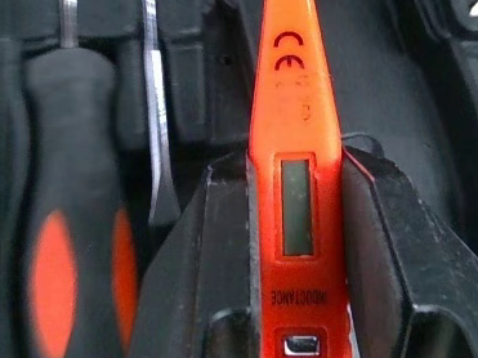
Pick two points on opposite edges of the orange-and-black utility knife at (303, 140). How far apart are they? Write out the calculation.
Real size ≈ 1.5 cm
Opposite edges: (250, 143), (340, 139)
Size in the image = √((340 − 250)² + (143 − 139)²) = 90 px
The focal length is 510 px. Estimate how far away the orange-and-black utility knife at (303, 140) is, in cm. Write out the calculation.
Depth = focal length × real size ÷ size in the image = 510 × 1.5 ÷ 90 = 8.5 cm
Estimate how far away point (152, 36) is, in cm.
13.9
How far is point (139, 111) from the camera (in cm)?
13.4
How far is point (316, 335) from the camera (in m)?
0.083
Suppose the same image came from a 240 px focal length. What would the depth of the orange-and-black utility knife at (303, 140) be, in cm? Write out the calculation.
Depth = focal length × real size ÷ size in the image = 240 × 1.5 ÷ 90 = 4.0 cm
